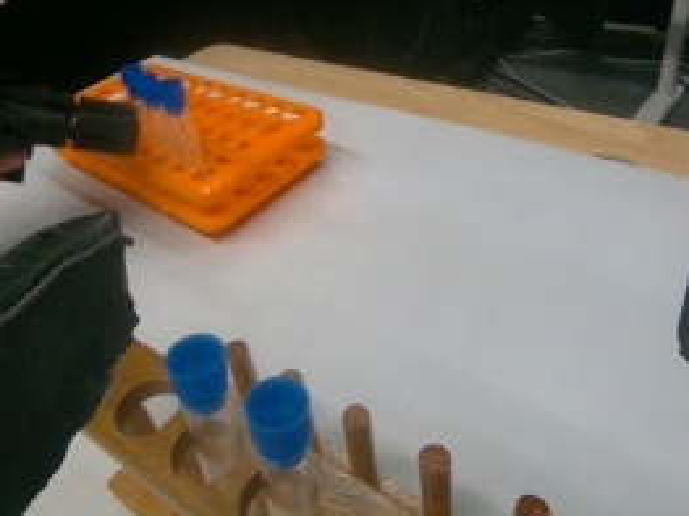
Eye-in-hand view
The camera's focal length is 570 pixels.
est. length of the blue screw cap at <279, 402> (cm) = 2.1
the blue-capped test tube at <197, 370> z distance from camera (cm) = 15.1
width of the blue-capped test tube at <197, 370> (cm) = 1.3
